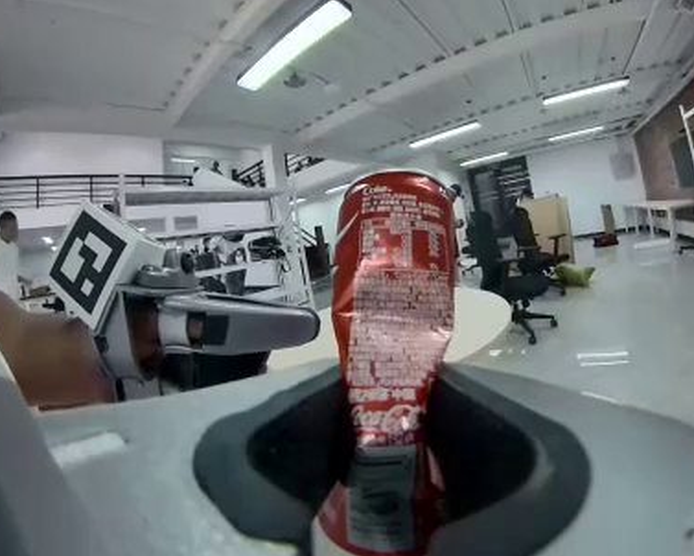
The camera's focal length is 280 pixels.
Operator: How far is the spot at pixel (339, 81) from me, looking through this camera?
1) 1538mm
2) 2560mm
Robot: 2)
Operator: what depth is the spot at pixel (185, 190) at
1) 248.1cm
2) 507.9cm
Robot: 1)
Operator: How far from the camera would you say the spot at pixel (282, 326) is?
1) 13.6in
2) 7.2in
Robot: 2)
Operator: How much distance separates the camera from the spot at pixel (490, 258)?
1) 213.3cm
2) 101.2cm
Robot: 1)
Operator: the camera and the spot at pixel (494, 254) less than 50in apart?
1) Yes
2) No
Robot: 2)
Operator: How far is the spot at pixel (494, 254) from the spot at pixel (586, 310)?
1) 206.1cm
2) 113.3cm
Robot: 2)
